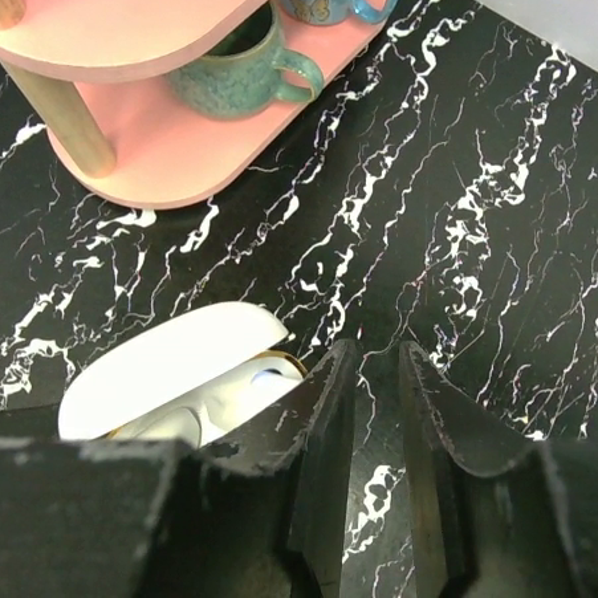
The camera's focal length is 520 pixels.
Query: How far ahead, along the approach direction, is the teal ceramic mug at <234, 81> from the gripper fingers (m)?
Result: 0.301 meters.
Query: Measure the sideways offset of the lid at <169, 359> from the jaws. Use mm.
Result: Left: 44 millimeters.
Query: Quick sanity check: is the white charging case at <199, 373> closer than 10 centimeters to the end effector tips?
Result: Yes.
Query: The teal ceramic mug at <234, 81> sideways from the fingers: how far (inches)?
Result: Left: 4.3 inches.
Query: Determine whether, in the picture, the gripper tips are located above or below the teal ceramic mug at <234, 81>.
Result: Below.
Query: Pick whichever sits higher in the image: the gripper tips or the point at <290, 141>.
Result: The point at <290, 141>.
